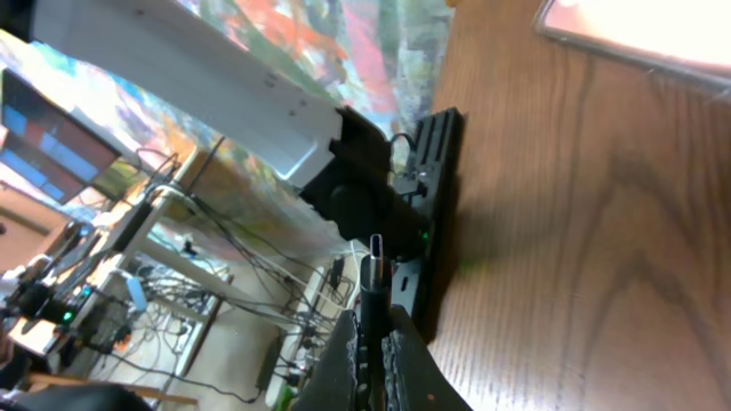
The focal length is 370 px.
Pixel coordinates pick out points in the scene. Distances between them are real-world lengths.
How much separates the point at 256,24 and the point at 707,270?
0.96m

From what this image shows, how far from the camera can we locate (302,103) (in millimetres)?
278

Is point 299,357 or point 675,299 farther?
point 299,357

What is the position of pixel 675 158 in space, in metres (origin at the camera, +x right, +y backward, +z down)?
(0.247, -0.289, -0.036)

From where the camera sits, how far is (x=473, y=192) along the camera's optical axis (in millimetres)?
409

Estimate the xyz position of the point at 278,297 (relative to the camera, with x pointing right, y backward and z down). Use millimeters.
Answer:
(-415, -1831, 464)

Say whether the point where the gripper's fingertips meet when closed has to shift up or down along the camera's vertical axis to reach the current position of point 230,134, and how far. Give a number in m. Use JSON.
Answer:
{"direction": "up", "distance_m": 0.085}

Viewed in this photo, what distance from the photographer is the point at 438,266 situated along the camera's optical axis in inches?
14.95

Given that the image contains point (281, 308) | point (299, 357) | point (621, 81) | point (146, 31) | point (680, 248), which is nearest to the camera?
point (146, 31)

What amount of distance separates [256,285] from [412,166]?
1.74m

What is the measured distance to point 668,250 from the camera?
257 millimetres

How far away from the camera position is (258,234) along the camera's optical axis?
1857 millimetres

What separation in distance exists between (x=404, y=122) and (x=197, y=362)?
181.7 cm

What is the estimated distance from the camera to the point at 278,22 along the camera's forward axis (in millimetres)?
890

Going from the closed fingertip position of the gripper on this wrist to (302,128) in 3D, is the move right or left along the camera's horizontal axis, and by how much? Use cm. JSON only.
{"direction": "left", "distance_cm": 4.4}

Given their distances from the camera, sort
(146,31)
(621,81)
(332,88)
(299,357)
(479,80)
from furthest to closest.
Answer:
1. (299,357)
2. (332,88)
3. (479,80)
4. (621,81)
5. (146,31)

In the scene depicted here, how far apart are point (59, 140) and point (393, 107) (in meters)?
1.21

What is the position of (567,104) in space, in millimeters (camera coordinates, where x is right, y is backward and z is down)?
(220, -394, -106)

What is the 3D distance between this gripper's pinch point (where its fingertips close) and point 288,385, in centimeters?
158.5

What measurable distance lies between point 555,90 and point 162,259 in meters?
1.33

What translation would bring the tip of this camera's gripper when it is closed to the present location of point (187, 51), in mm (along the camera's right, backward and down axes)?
(-112, -142, -132)

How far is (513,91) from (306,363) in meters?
1.35

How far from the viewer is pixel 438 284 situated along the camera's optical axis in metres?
0.37

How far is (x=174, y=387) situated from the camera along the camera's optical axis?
2.02m

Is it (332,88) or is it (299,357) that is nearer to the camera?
(332,88)

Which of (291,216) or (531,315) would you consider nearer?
(531,315)

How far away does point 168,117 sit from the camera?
4.084 feet
